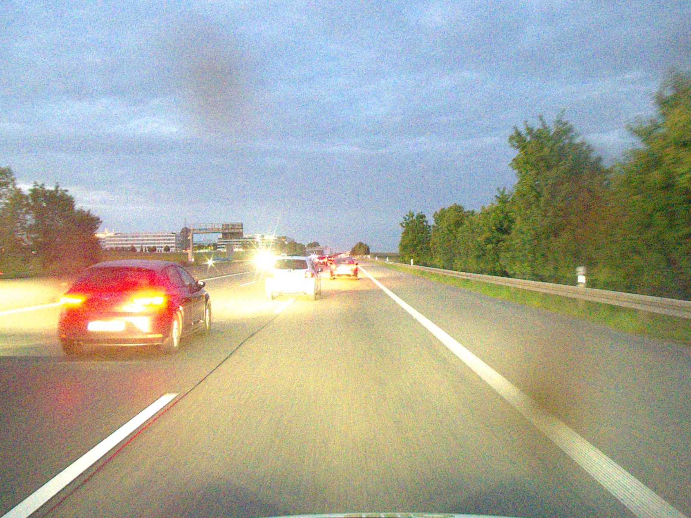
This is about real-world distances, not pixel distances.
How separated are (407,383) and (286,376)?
1.62 metres

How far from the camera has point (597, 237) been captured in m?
23.1

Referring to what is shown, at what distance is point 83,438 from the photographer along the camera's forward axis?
5901 mm

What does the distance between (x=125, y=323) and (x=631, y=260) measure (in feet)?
52.4

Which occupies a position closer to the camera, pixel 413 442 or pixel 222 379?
pixel 413 442

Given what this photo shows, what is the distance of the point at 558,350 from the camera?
11.6 m

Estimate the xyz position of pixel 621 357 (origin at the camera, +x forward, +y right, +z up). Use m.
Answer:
(10.83, 4.32, -1.48)

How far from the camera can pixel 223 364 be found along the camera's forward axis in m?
10.1

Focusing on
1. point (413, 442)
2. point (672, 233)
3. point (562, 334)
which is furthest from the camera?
point (672, 233)

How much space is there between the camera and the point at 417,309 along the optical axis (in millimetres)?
20610

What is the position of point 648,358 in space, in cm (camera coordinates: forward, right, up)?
(1076, 473, -148)

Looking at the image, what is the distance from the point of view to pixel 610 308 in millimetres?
19703

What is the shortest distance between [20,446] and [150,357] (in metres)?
3.60

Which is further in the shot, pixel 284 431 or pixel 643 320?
pixel 643 320

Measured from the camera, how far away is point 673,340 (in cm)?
1305

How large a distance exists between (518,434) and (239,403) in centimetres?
295

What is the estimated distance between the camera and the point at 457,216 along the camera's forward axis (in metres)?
61.7

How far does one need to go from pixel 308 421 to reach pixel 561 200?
2682 cm

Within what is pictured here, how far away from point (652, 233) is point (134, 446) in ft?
58.6

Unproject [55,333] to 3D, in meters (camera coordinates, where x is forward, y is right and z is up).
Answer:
(8.73, -3.59, -0.87)

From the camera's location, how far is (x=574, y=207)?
30.8 m

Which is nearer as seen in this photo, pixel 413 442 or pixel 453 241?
pixel 413 442

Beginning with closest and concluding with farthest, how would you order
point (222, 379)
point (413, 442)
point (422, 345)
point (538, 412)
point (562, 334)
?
point (413, 442)
point (538, 412)
point (222, 379)
point (422, 345)
point (562, 334)
